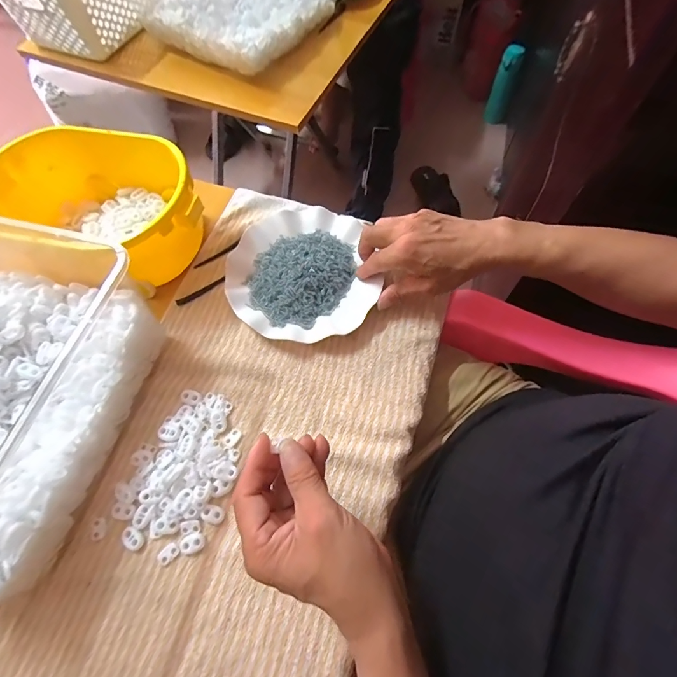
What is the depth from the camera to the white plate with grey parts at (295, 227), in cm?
44.6
